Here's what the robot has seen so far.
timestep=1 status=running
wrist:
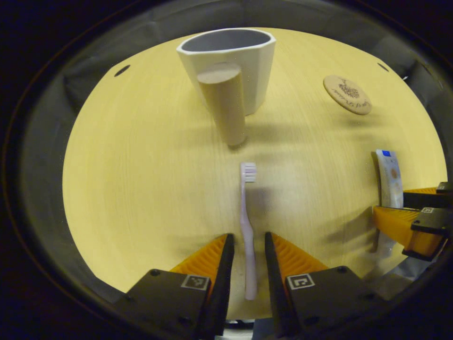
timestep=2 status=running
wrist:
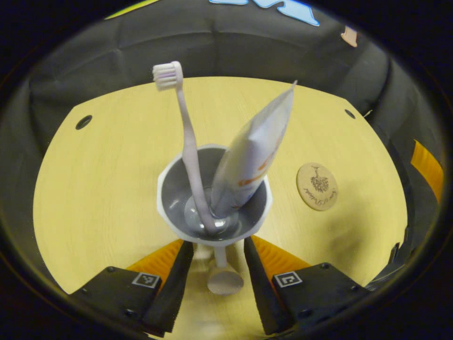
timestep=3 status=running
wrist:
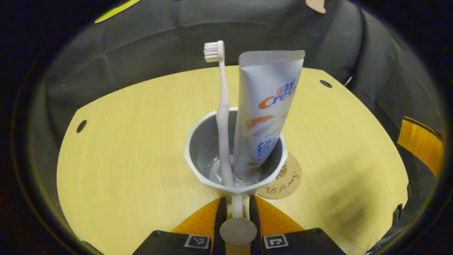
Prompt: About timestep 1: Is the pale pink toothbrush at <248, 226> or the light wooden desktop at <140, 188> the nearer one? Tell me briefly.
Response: The pale pink toothbrush, I think.

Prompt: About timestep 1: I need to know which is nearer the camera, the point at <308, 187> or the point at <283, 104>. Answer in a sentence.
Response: The point at <308, 187> is closest.

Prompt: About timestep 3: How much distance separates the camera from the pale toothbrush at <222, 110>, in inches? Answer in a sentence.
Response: That's 4.5 in.

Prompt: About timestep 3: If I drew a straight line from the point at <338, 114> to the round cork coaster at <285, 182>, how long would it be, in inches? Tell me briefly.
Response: Approximately 10.6 in.

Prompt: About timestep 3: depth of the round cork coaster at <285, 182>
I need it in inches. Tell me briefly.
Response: 7.1 in.

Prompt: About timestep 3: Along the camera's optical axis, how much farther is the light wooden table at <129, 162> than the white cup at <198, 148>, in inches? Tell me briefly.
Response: Roughly 3.3 in farther from the camera.

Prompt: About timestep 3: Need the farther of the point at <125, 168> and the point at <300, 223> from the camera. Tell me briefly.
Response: Looks like the point at <125, 168>.

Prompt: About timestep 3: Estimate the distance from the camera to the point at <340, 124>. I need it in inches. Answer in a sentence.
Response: The point at <340, 124> sits about 10.3 in away.

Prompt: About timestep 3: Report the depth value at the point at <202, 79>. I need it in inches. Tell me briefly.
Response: Close to 15.2 in.

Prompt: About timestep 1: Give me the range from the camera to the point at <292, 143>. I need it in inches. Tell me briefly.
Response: Roughly 6.2 in from the viewpoint.

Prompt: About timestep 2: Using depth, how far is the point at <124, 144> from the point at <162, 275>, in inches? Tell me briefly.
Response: Approximately 10.2 in.

